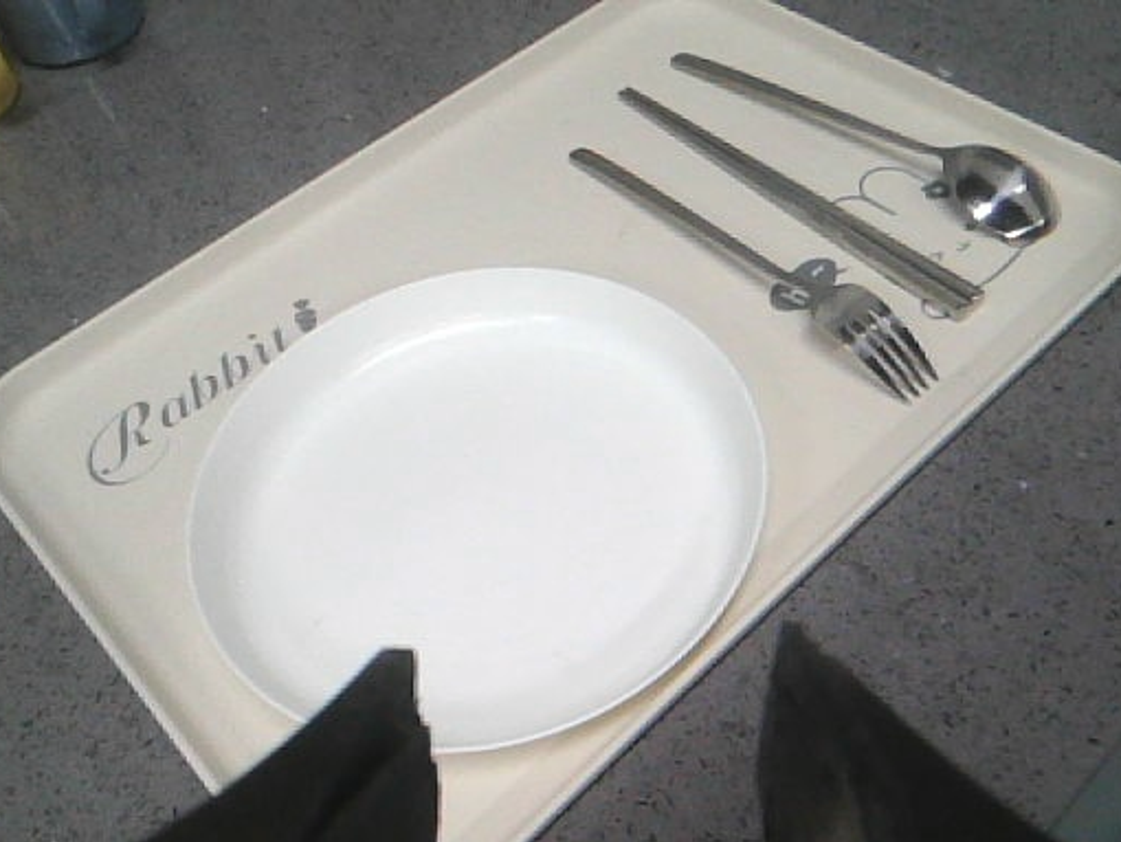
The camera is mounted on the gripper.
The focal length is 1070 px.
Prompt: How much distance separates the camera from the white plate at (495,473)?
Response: 14.4 inches.

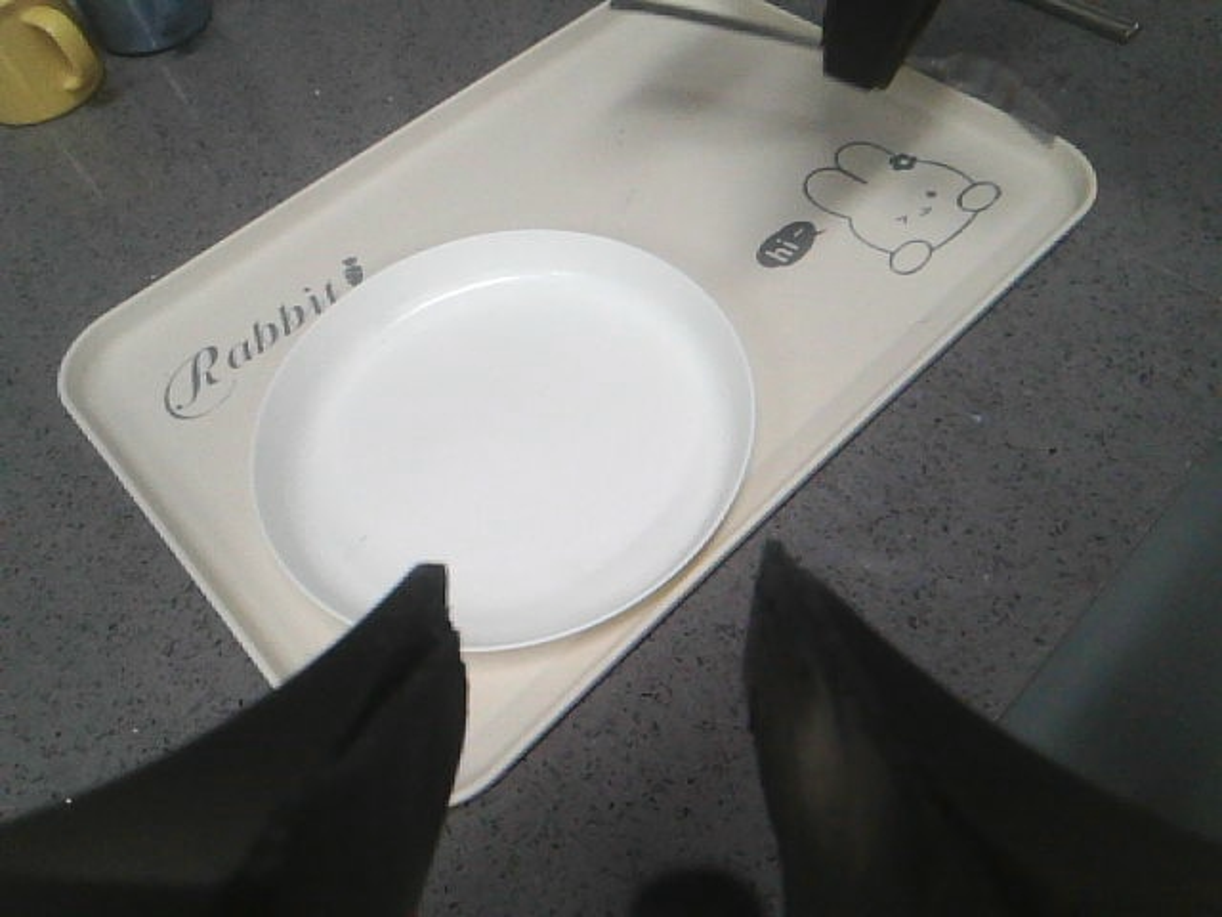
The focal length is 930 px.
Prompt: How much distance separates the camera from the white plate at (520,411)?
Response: 14.3 inches.

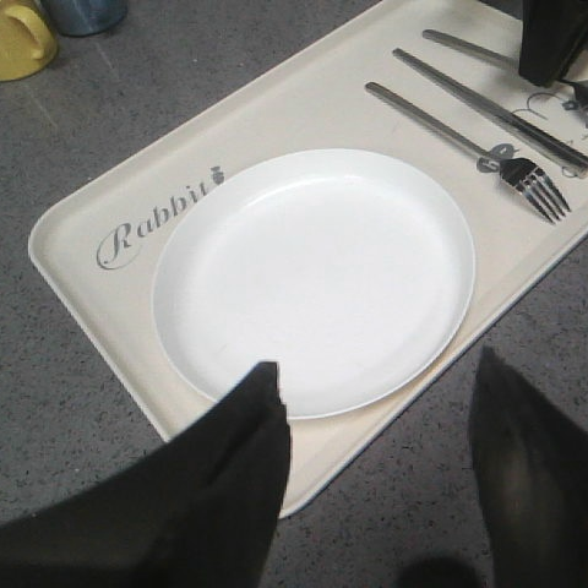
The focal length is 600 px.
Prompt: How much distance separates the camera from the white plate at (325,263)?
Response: 14.3 inches.

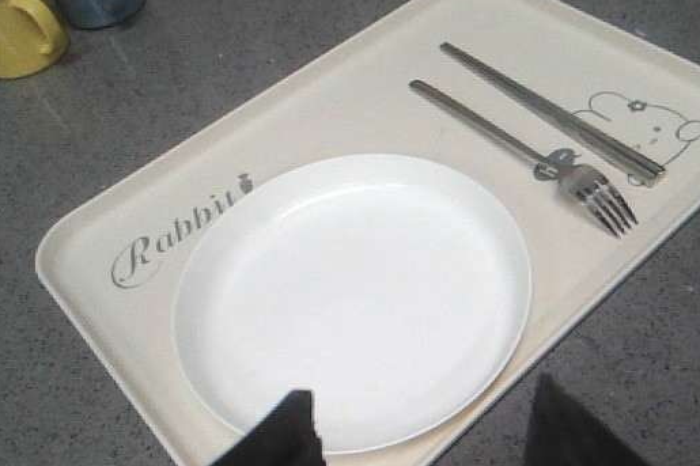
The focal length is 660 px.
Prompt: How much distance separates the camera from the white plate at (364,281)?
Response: 14.3 inches.

